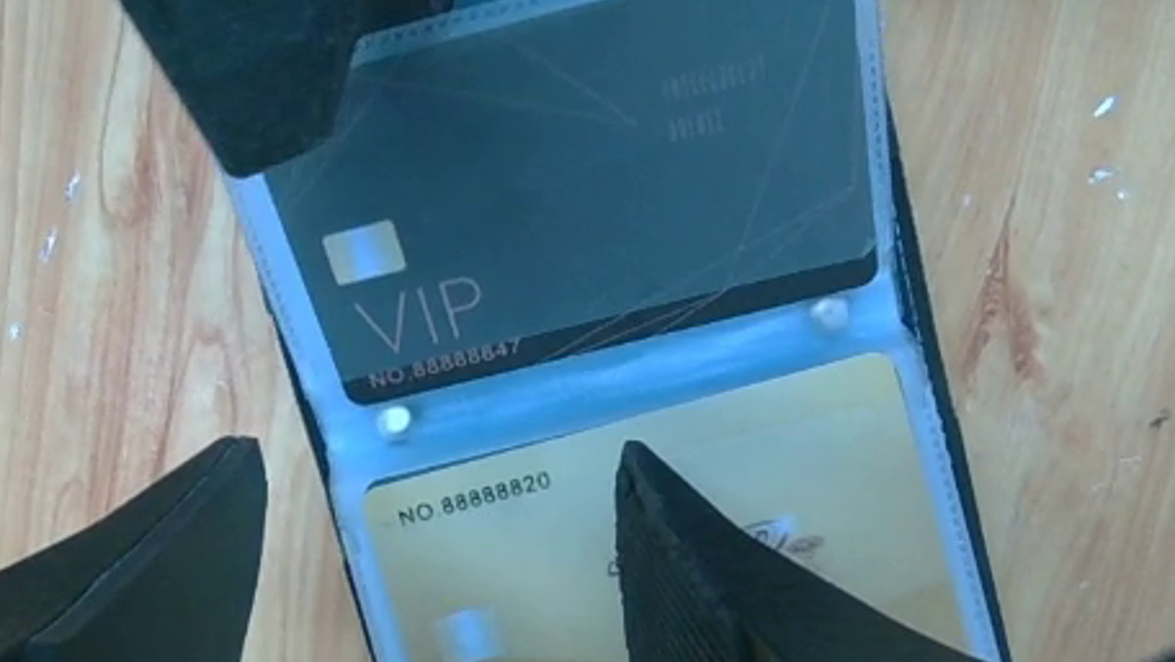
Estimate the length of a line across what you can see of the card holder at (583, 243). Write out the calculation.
Real span ≈ 10.0 cm
Opposite edges: (310, 427), (916, 249)
Span in the image = √((916 − 310)² + (427 − 249)²) = 632 px
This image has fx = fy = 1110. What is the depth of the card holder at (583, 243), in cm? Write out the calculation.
Distance = focal length × real span ÷ span in the image = 1110 × 10.0 ÷ 632 = 17.6 cm
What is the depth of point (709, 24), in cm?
16.6
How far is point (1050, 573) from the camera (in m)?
0.182
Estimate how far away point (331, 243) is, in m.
0.176
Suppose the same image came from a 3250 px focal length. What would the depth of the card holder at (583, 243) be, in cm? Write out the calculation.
Distance = focal length × real span ÷ span in the image = 3250 × 10.0 ÷ 632 = 51.4 cm
